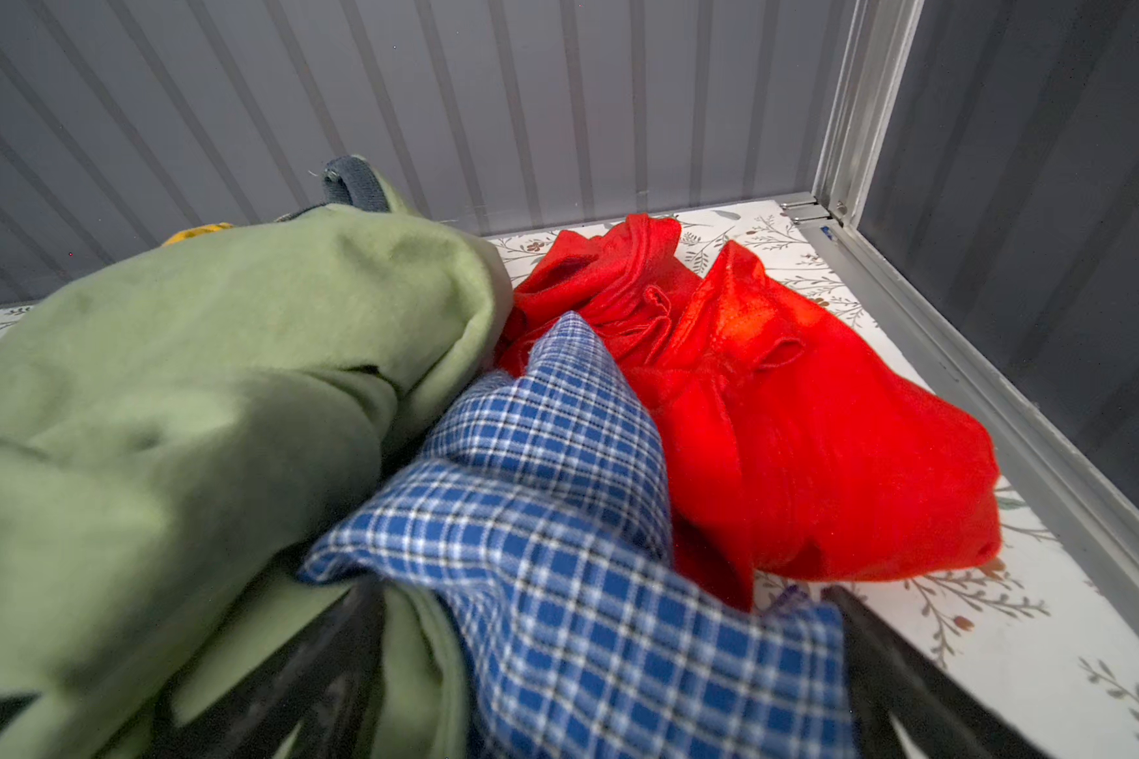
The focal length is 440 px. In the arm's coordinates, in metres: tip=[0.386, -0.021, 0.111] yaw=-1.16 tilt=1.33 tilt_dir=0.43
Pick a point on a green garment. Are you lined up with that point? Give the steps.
Green garment: pixel (219, 383)
Where the gripper would land if lowered straight down: (595, 608)
Error right in the image: about -0.071 m
Error up in the image: about 0.025 m
Image right, in the arm's axes = (cos(yaw), sin(yaw)) = (cos(-1.16), sin(-1.16)) = (0.399, -0.917)
Image up, in the arm's axes = (-sin(yaw), cos(yaw)) = (0.917, 0.399)
Move = error right * image right + error up * image up = -0.071 * (0.399, -0.917) + 0.025 * (0.917, 0.399) = (-0.005, 0.075) m
New position = tip + move = (0.386, -0.021) + (-0.005, 0.075) = (0.381, 0.054) m
Length of the move = sqrt((-0.005)^2 + 0.075^2) = 0.075 m
Lined up (within 0.02 m)? 0.075 >= 0.02, so no
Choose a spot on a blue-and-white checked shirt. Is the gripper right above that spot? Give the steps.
Blue-and-white checked shirt: pixel (523, 516)
Where the gripper would land if lowered straight down: (595, 608)
Error right in the image: about -0.010 m
Error up in the image: about 0.003 m
Image right, in the arm's axes = (cos(yaw), sin(yaw)) = (cos(-1.16), sin(-1.16)) = (0.399, -0.917)
Image up, in the arm's axes = (-sin(yaw), cos(yaw)) = (0.917, 0.399)
Move = error right * image right + error up * image up = -0.010 * (0.399, -0.917) + 0.003 * (0.917, 0.399) = (-0.001, 0.010) m
New position = tip + move = (0.386, -0.021) + (-0.001, 0.010) = (0.385, -0.011) m
Length of the move = sqrt((-0.001)^2 + 0.010^2) = 0.010 m
Lined up (within 0.02 m)? 0.010 < 0.02, so yes
